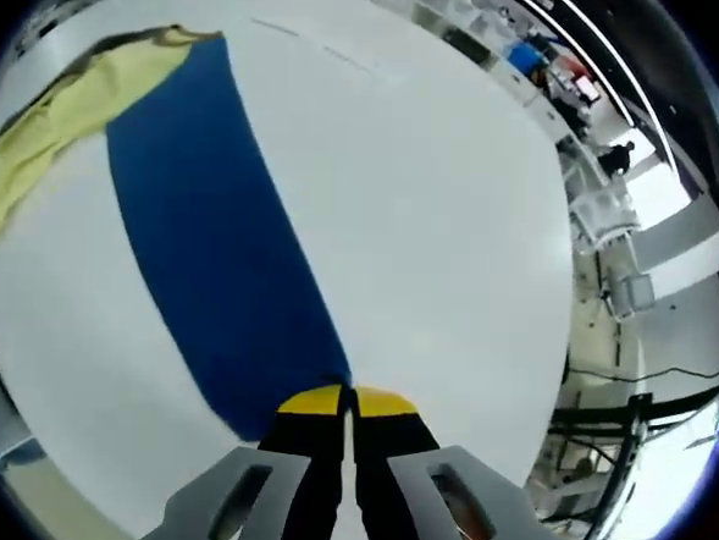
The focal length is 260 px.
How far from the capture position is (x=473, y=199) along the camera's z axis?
27.3 cm

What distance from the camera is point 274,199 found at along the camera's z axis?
17.8cm

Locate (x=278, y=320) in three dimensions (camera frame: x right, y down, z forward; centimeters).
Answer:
(-5.0, 3.1, 15.2)

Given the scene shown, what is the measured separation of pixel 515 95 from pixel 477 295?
212.1cm

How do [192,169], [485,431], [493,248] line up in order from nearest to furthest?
1. [192,169]
2. [485,431]
3. [493,248]

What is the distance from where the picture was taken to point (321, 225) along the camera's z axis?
18.7 centimetres

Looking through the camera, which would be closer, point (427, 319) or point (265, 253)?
point (265, 253)

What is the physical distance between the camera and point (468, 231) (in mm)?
250

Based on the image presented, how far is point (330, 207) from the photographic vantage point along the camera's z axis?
194 mm

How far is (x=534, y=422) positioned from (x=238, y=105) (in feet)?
1.541

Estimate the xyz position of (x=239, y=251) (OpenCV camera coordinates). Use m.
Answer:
(-0.077, -0.012, 0.155)

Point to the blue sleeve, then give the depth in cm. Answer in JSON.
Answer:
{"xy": [211, 260], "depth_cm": 14.5}

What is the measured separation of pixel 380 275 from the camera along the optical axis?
0.193m

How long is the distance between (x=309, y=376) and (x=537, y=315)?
0.919ft

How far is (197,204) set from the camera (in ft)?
0.492

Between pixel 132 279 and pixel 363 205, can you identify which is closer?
pixel 132 279

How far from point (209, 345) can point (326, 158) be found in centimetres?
17.3

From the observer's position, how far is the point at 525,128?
51.2cm
